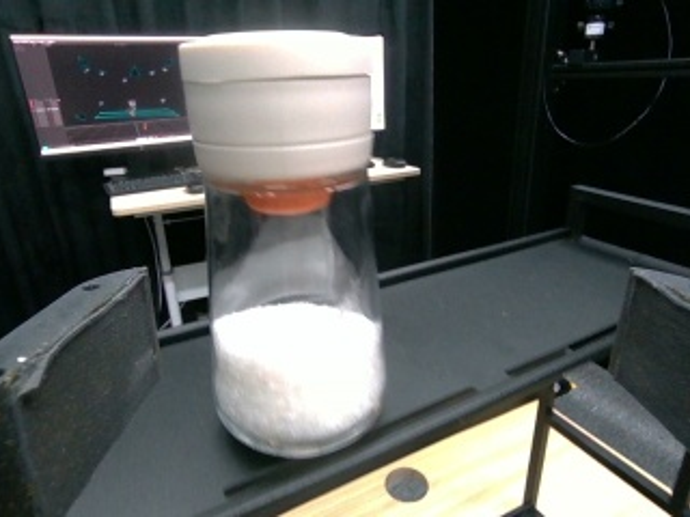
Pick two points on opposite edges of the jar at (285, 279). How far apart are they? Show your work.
Actual span ≈ 12.7 cm
Edge pixels: (274, 30), (294, 456)
Span in pixels = sqrt((294 - 274)^2 + (456 - 30)^2) = 426 px
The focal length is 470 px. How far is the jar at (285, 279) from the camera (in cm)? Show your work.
Depth = focal length * actual span / span in pixels = 470 * 12.7 / 426 = 14.0 cm
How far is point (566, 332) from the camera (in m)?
0.22
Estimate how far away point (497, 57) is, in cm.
146.8
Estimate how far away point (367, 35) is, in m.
2.22
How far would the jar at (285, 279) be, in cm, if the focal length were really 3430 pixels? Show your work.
Depth = focal length * actual span / span in pixels = 3430 * 12.7 / 426 = 102.3 cm
